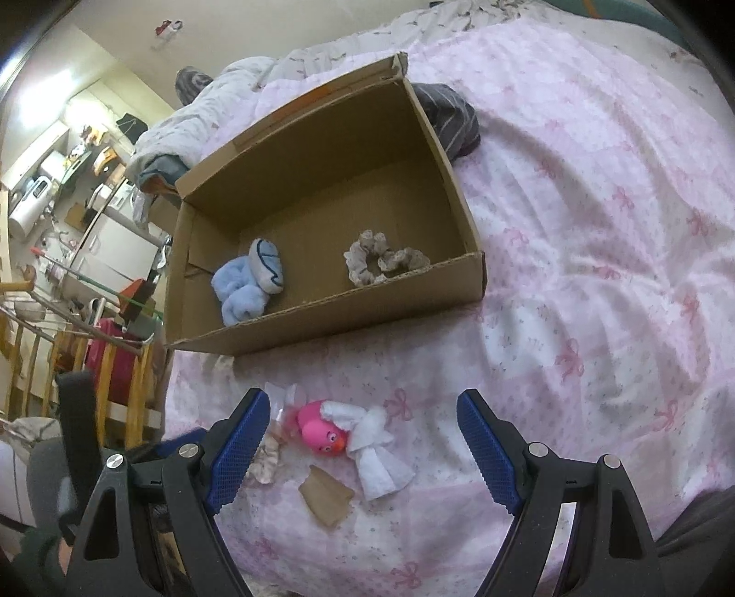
1. what is distance between the point at (441, 525) and the point at (388, 344)
(A) 10.6 inches
(B) 5.5 inches
(B)
2. what is distance between the point at (263, 271) and the point at (505, 188)
(A) 4.9 inches
(B) 10.2 inches
(B)
3. what is distance between the point at (388, 512) and the point at (551, 309)
(A) 7.1 inches
(B) 11.2 inches
(A)
4. Which is farther from the spot the photo was taken from, the point at (388, 512) or the point at (263, 271)?
(A) the point at (388, 512)
(B) the point at (263, 271)
(B)
5. Tell me how far into the scene the point at (441, 525) sits, measured from the camera.
(A) 5.6 inches
(B) 3.7 inches
(A)
6. Give me the range from the camera to the point at (288, 498).
(A) 0.8 inches
(B) 1.7 inches
(C) 7.8 inches
(D) 3.6 inches
(C)
7. Camera-to-point at (388, 344) range?
(A) 4.6 inches
(B) 8.6 inches
(B)
